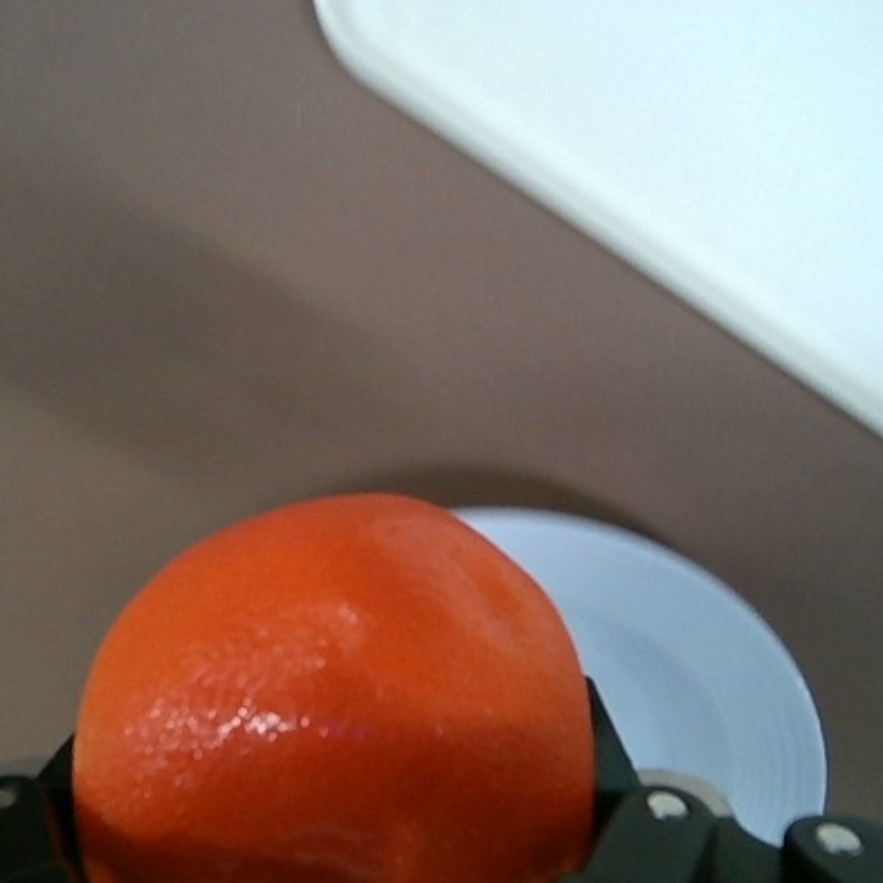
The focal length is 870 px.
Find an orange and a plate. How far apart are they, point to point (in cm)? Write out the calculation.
Orange: at (333, 720), depth ≈ 10.4 cm
Plate: at (704, 690), depth ≈ 29.6 cm
Difference across the image ≈ 12.4 cm
Depth difference = 29.6 - 10.4 = 19.2 cm
Total distance = √(difference across the image² + depth difference²) = √(12.4² + 19.2²) = 22.9 cm
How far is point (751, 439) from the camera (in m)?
0.28
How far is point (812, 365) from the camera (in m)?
0.27
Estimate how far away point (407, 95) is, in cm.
25.2
